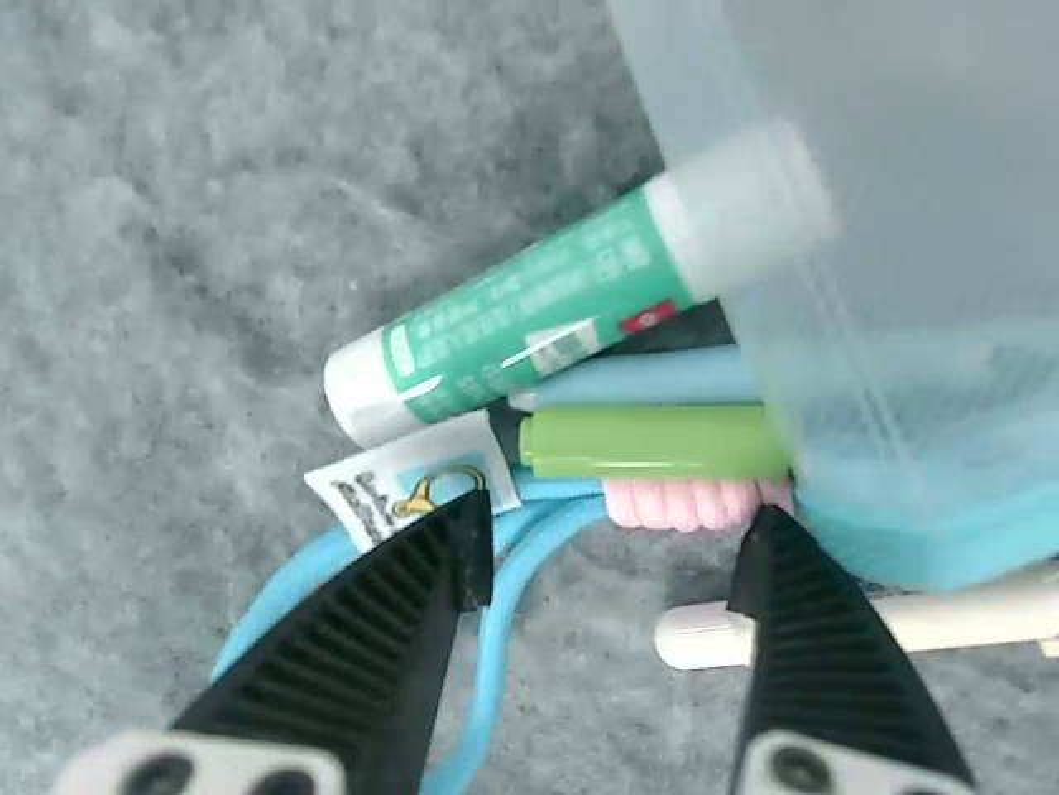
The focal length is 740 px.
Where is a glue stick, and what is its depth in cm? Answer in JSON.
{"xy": [563, 317], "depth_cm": 11.8}
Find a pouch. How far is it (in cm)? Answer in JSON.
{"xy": [877, 249], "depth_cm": 11.6}
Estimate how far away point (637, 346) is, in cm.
13.4
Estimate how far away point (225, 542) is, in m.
0.166
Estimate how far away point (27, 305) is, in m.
0.160
